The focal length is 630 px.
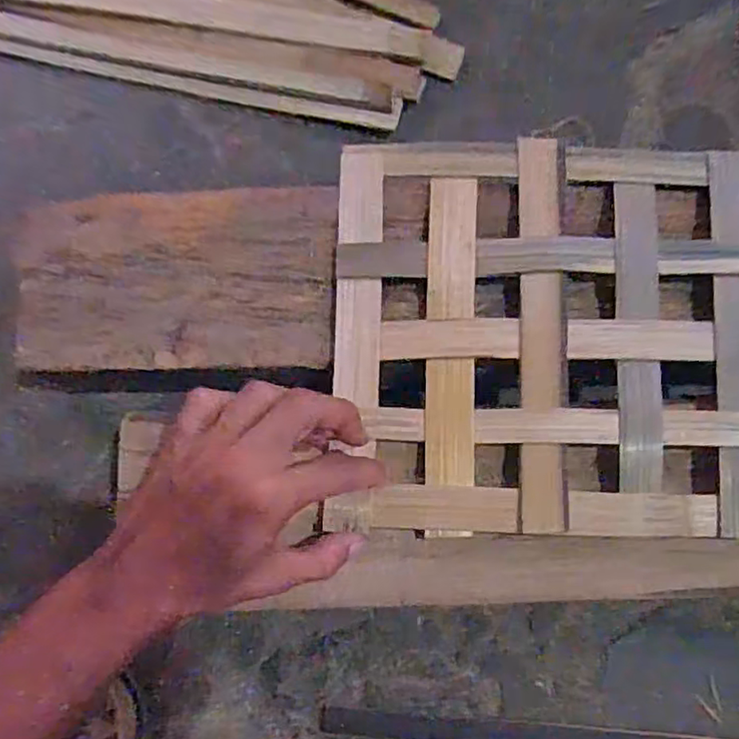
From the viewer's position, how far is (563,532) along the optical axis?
0.331m

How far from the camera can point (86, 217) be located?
0.451 metres

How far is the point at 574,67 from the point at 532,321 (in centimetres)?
20.1

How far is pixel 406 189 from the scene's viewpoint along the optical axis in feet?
1.358

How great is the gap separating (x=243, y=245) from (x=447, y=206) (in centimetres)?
12.8

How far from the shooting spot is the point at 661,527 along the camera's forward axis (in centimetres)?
32.8

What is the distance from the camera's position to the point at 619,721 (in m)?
0.358

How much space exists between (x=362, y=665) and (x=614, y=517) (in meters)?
0.193

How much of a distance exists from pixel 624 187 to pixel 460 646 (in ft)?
0.984

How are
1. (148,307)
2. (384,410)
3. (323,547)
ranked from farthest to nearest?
(148,307) → (384,410) → (323,547)

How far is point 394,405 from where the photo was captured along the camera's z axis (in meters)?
0.375

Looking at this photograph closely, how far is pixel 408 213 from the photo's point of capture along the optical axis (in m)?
0.410

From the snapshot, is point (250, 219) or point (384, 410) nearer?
point (384, 410)

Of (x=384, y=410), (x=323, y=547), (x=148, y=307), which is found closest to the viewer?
(x=323, y=547)

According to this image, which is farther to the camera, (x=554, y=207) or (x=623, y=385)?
(x=554, y=207)

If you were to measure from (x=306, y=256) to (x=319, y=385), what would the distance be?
8.0 cm

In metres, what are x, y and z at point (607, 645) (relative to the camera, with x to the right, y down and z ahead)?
(0.155, 0.179, 0.370)

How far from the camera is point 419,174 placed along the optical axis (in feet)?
1.360

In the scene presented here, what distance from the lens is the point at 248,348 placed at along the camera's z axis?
1.347 feet

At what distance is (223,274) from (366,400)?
0.123 m

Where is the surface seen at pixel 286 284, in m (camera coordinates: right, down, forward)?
(-0.047, -0.046, 0.421)

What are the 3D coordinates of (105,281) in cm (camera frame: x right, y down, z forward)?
(-15.4, -4.6, 43.3)

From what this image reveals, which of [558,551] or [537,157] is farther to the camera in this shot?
[537,157]
